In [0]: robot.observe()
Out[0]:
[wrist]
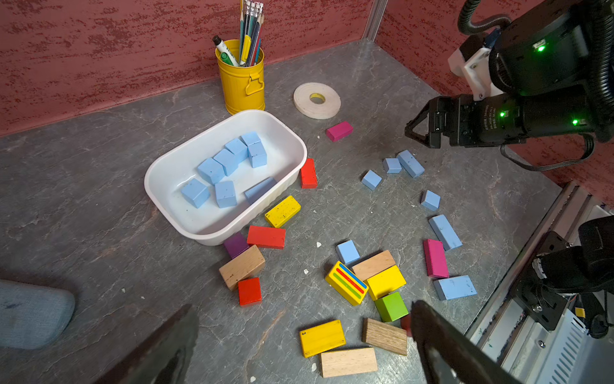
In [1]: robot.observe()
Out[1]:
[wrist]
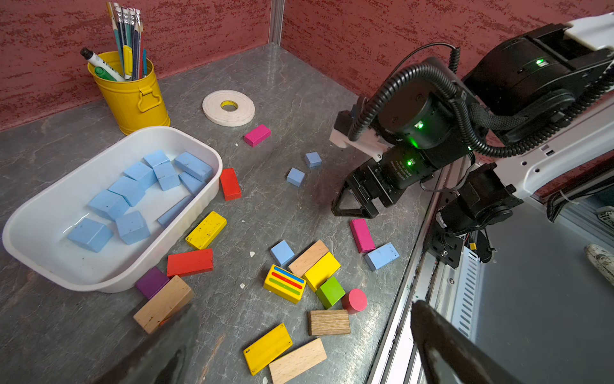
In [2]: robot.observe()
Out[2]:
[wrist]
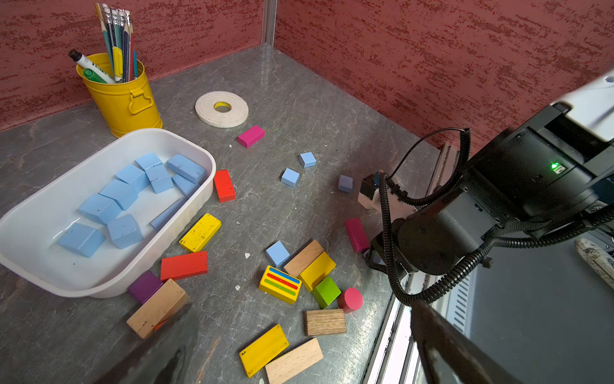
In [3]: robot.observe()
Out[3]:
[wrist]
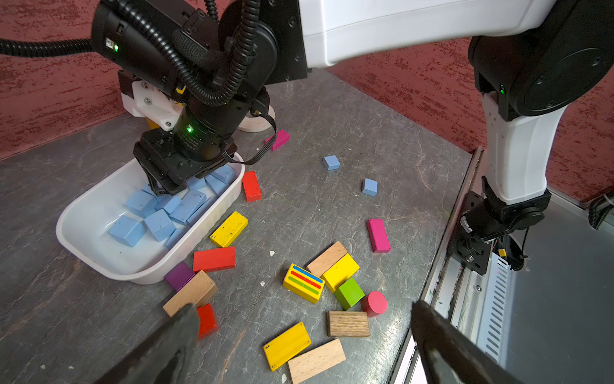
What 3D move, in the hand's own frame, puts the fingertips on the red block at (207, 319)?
Should be 12.5 centimetres to the left, 17.6 centimetres down and 11.4 centimetres forward.
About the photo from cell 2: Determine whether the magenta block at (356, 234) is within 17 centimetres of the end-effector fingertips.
No
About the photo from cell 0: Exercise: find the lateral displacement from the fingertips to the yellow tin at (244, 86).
It comes to 12.0 centimetres to the left.
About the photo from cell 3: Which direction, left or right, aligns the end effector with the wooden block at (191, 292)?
Pretty sure it's left.
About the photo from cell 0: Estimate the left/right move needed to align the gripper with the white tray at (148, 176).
About 23.2 centimetres to the left, I think.
